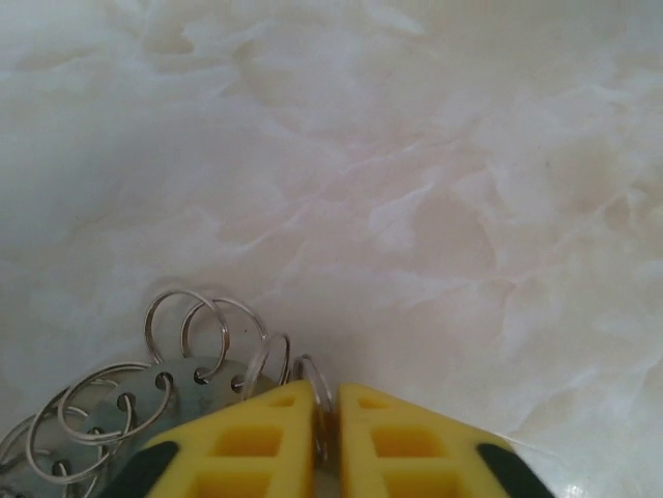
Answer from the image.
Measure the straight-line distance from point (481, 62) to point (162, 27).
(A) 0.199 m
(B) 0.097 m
B

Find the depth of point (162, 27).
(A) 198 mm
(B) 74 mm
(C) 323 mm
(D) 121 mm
D

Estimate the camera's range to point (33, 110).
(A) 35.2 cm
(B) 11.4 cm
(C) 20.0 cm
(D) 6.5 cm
B

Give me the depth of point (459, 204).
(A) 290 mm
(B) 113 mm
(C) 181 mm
B

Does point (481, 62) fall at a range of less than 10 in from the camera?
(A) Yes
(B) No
A

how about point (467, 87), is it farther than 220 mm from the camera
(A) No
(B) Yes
A

